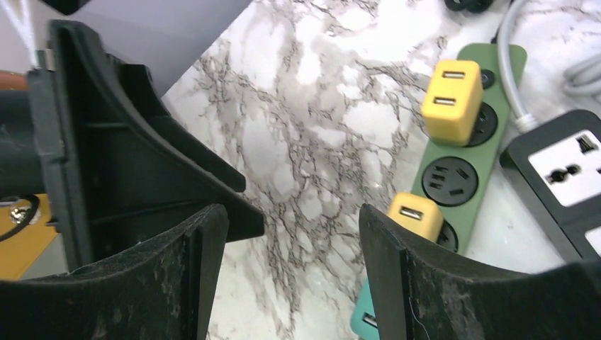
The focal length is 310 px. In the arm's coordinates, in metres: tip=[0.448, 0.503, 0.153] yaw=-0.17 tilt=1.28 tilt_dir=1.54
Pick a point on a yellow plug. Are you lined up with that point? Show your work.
Yellow plug: at (451, 103)
Spot straight below the gripper: (364, 244)
Error right in the image ~ 0.081 m
Error up in the image ~ 0.068 m
Image right, in the arm's axes = (cos(yaw), sin(yaw)) = (cos(-0.17), sin(-0.17)) = (0.986, -0.169)
Image up, in the arm's axes = (-sin(yaw), cos(yaw)) = (0.169, 0.986)
Move = error right * image right + error up * image up = 0.081 * (0.986, -0.169) + 0.068 * (0.169, 0.986) = (0.091, 0.053) m
New position = tip + move = (0.448, 0.503) + (0.091, 0.053) = (0.539, 0.556) m
Length of the move = sqrt(0.091**2 + 0.053**2) = 0.105 m
Lined up (within 0.02 m)? 0.105 >= 0.02, so no
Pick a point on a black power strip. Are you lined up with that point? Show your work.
Black power strip: at (549, 159)
Spot straight below the gripper: (364, 244)
Error right in the image ~ 0.131 m
Error up in the image ~ 0.037 m
Image right, in the arm's axes = (cos(yaw), sin(yaw)) = (cos(-0.17), sin(-0.17)) = (0.986, -0.169)
Image up, in the arm's axes = (-sin(yaw), cos(yaw)) = (0.169, 0.986)
Move = error right * image right + error up * image up = 0.131 * (0.986, -0.169) + 0.037 * (0.169, 0.986) = (0.135, 0.014) m
New position = tip + move = (0.448, 0.503) + (0.135, 0.014) = (0.583, 0.517) m
Length of the move = sqrt(0.135**2 + 0.014**2) = 0.136 m
Lined up (within 0.02 m)? 0.136 >= 0.02, so no
